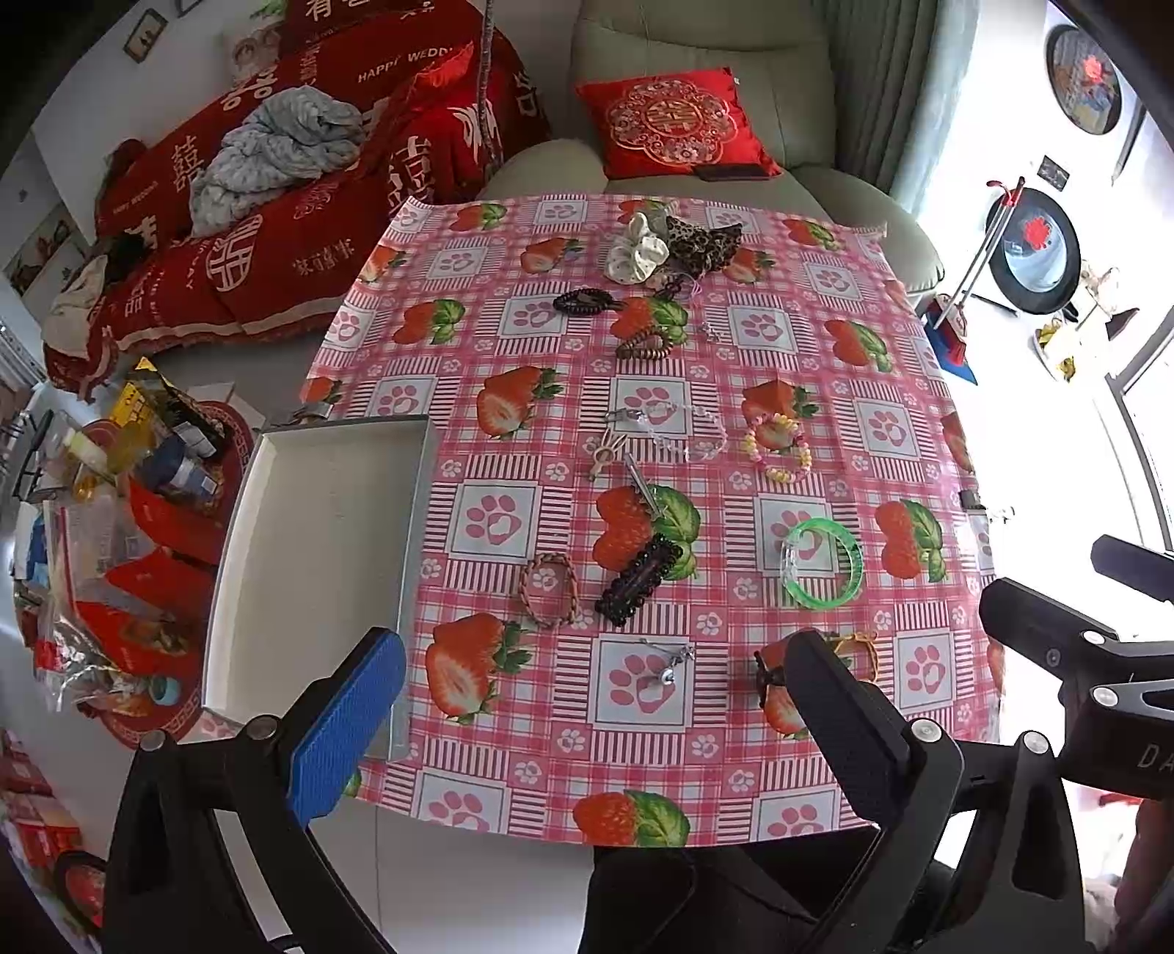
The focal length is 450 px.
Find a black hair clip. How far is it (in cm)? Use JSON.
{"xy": [639, 580], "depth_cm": 33.4}
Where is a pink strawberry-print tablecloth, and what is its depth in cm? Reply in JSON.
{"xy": [734, 734], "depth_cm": 29.0}
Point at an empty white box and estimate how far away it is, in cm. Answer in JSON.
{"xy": [316, 558], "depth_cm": 35.2}
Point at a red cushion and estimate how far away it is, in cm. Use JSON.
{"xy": [672, 125], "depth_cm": 76.9}
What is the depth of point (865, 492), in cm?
36.5
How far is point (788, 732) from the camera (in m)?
0.29
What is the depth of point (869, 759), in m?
0.07
